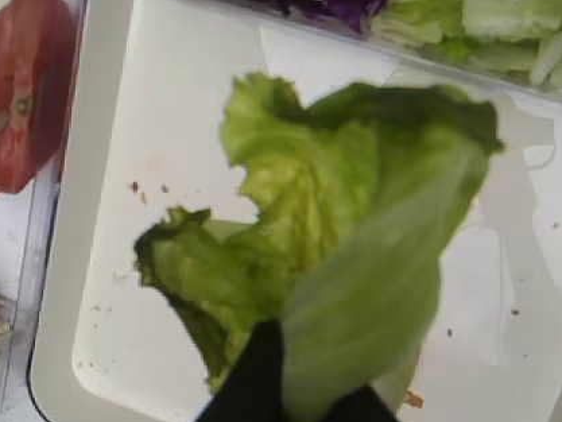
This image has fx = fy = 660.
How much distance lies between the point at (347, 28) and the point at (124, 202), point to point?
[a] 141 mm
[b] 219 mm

a

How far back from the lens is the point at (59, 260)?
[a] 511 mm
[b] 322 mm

b

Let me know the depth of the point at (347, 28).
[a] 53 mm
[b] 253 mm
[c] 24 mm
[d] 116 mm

b

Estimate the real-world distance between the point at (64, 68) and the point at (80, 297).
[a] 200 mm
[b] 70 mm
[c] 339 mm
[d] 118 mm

d

